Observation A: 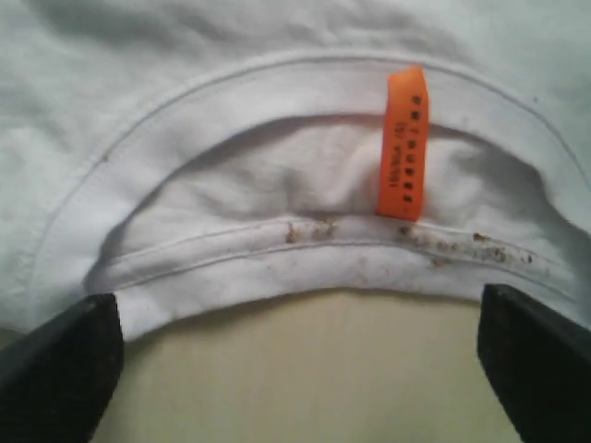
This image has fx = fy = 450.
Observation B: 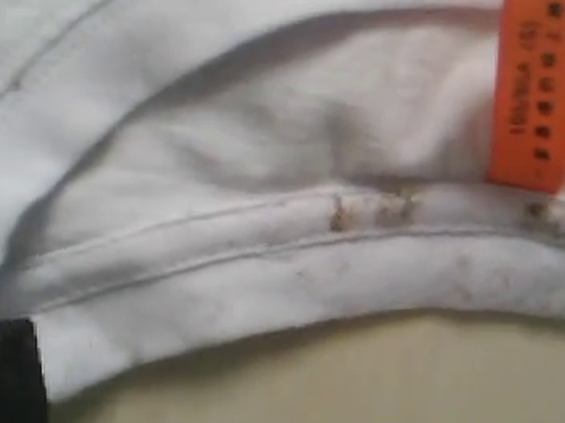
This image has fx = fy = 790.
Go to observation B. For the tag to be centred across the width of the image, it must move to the left.
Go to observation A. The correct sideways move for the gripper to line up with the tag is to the right.
